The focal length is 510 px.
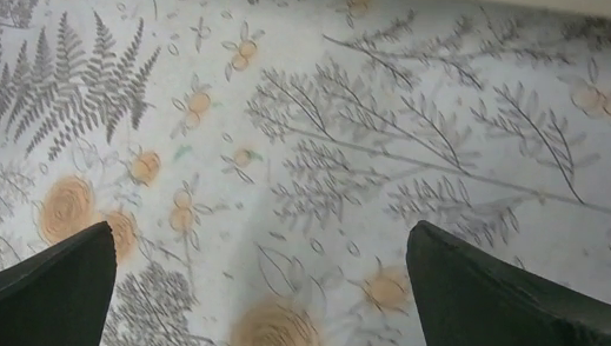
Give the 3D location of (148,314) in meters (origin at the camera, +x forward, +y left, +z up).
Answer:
(0.233, 0.073, -0.066)

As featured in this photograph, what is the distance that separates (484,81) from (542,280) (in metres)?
0.122

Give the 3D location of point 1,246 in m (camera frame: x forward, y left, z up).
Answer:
(0.284, 0.178, -0.043)

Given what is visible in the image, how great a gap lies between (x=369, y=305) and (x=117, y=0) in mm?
239

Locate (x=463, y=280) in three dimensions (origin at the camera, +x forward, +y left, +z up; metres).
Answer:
(0.111, -0.033, -0.023)

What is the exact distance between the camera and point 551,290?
0.317ft

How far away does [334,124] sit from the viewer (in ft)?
0.741

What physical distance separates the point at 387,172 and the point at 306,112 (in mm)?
48

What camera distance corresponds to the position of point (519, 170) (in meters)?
0.192

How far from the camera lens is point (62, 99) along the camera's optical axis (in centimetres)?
30.0

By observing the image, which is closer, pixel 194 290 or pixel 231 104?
pixel 194 290

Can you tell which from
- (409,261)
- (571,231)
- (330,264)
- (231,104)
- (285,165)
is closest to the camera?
(409,261)

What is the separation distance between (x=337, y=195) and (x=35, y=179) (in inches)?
7.39

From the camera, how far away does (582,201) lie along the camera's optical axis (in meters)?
0.182

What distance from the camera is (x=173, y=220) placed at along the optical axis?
243 millimetres

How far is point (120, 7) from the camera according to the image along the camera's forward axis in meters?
0.304

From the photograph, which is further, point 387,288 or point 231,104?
point 231,104

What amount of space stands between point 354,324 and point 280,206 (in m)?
0.059

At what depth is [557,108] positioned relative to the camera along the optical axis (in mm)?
194

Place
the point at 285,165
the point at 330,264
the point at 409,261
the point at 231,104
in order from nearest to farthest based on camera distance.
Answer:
the point at 409,261 → the point at 330,264 → the point at 285,165 → the point at 231,104

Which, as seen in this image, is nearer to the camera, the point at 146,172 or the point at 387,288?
the point at 387,288

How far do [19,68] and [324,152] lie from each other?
9.20 inches

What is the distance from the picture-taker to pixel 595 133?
18.7cm
